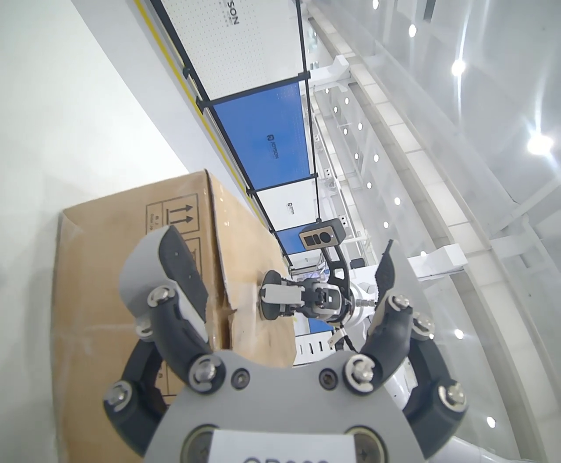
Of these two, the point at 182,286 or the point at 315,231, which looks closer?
the point at 182,286

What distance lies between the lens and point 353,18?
819.3 centimetres

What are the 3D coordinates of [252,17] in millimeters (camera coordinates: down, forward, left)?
(-1729, 1582, 269)

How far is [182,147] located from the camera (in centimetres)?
163.8

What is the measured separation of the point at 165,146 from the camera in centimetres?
39.2

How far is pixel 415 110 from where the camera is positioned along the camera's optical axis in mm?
7068

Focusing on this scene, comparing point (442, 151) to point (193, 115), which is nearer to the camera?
point (193, 115)

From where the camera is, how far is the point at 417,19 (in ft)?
19.205

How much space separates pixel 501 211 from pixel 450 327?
12.960 feet

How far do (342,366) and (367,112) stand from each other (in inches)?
413.98

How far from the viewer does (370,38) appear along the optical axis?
8.049m

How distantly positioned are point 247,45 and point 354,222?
7.887m

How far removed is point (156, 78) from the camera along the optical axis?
1447 millimetres

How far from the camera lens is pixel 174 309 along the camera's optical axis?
2.82 inches

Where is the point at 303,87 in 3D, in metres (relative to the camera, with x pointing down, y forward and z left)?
(-1.484, 2.118, -0.179)

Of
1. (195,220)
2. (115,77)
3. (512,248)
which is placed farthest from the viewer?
(512,248)

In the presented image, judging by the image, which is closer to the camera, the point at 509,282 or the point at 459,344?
the point at 509,282

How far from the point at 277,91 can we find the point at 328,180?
7015 mm

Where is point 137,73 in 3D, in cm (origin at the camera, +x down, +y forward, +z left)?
(-100.3, 125.2, 94.3)

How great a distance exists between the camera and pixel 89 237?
17.4cm

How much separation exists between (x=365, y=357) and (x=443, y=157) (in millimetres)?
8707

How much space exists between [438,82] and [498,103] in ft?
6.421

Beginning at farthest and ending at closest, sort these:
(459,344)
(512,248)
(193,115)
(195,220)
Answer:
(459,344), (512,248), (193,115), (195,220)
